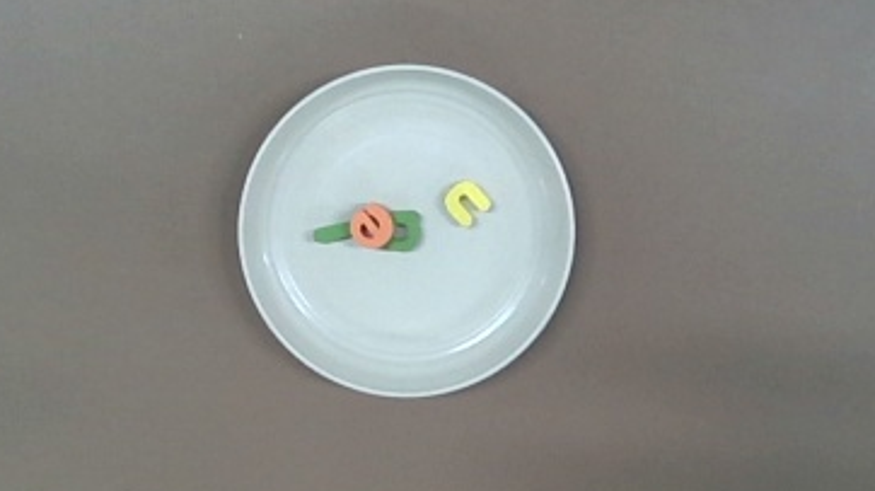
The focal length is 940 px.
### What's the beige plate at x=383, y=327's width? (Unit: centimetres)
20.0 centimetres

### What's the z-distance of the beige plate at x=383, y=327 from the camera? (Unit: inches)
23.0 inches

